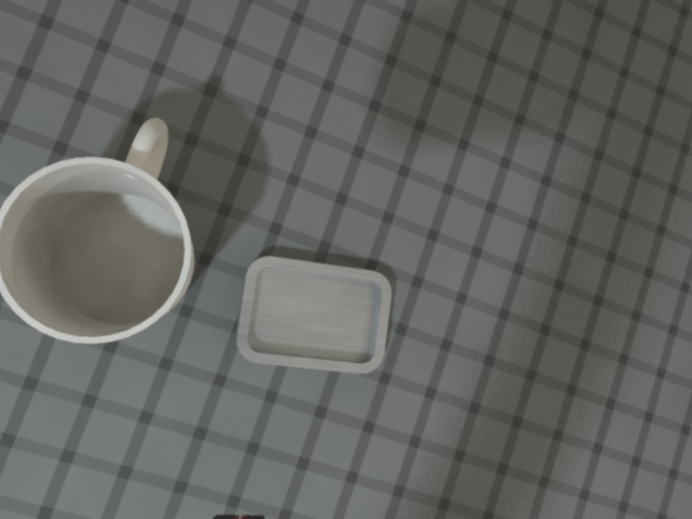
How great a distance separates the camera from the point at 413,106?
0.485m

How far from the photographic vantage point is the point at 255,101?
460mm

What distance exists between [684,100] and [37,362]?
52.8cm

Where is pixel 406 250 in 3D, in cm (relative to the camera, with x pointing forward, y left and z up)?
(47.9, -4.4, 0.7)

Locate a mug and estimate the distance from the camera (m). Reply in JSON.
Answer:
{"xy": [94, 244], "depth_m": 0.431}

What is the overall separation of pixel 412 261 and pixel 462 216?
2.03 inches

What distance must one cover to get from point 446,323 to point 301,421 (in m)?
0.126

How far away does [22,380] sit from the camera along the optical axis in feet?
1.388

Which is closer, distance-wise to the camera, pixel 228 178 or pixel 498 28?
pixel 228 178

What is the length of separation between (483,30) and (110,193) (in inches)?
11.67

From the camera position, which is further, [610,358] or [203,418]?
[610,358]

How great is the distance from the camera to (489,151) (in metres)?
0.496

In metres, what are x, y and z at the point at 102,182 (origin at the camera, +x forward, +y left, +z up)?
(0.384, 0.139, 0.044)

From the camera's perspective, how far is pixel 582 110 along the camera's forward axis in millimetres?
514

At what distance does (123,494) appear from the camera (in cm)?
43.3

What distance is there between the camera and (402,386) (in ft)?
1.556

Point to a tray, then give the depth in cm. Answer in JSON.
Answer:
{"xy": [313, 316], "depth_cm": 46.0}

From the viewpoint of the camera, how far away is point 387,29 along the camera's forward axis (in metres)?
0.483
